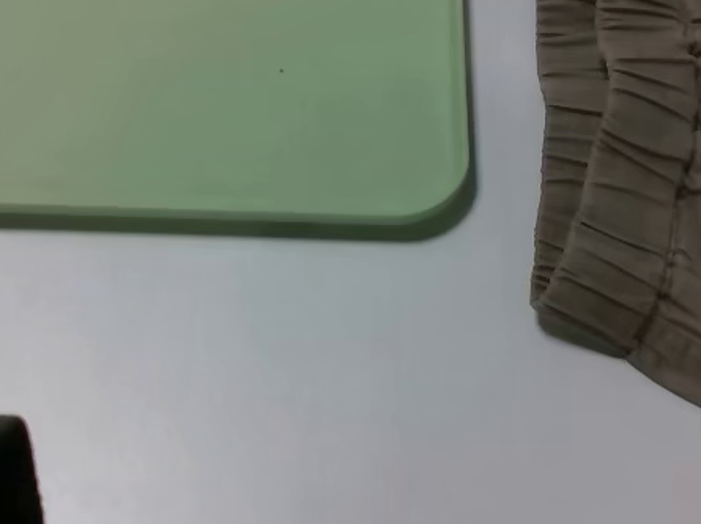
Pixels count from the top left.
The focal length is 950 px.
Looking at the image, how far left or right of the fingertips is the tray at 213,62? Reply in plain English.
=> 77 mm left, roughly.
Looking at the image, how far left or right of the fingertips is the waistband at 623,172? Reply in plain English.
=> 99 mm right, roughly.
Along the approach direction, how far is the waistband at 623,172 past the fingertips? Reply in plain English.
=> The waistband at 623,172 is 271 mm ahead.
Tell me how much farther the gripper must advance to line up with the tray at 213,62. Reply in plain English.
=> 334 mm.
